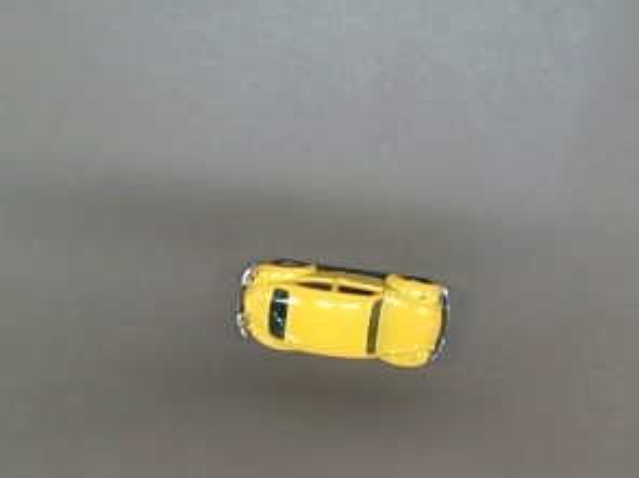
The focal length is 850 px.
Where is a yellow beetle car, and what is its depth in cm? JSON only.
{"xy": [329, 311], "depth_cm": 42.5}
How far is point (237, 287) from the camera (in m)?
0.458
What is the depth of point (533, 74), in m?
0.434
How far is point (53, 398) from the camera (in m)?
0.470
